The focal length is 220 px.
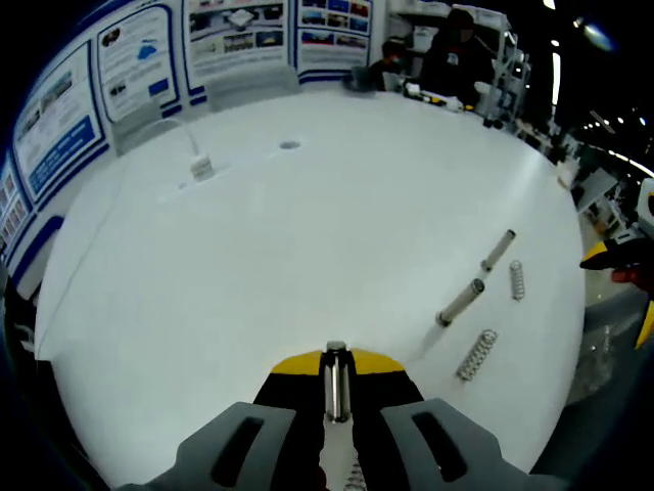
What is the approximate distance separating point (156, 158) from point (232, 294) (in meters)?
0.514

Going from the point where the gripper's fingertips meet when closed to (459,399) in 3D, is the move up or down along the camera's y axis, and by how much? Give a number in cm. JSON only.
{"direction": "down", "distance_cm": 6.1}

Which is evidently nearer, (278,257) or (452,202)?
(278,257)

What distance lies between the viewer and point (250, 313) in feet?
0.552

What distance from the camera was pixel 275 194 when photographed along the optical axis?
0.271 meters

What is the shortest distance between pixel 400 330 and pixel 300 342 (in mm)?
80

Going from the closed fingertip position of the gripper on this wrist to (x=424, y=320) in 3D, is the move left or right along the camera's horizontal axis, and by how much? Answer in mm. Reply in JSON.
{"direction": "right", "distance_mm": 78}

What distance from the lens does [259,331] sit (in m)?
0.159

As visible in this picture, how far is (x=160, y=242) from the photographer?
213 millimetres

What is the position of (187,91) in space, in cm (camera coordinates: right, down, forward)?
(-118.6, -131.6, 113.4)

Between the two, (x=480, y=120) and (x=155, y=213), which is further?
(x=480, y=120)

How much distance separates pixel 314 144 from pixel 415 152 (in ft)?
0.673

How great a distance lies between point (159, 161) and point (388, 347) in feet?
1.953

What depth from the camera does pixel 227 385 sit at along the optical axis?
0.127 m

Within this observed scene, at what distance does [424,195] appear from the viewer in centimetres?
28.7

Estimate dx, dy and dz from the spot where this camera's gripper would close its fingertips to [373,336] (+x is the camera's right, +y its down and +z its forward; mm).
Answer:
(31, 9, 45)

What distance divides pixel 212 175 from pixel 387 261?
0.300 meters

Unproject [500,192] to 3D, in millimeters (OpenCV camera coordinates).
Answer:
(341, -116, 327)

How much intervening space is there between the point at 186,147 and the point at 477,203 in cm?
63.9

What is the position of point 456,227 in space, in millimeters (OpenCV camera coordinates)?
(163, -30, 247)

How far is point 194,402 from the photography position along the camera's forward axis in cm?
11.3

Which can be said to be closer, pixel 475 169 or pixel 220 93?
pixel 475 169

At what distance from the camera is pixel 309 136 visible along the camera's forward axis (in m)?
0.412

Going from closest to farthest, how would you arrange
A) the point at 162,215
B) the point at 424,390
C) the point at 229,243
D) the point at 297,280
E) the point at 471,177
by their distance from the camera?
the point at 424,390 < the point at 297,280 < the point at 229,243 < the point at 162,215 < the point at 471,177

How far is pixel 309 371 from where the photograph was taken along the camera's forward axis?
0.085 metres

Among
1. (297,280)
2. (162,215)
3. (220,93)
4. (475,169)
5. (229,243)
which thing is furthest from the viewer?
(220,93)

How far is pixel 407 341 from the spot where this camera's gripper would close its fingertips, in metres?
0.073
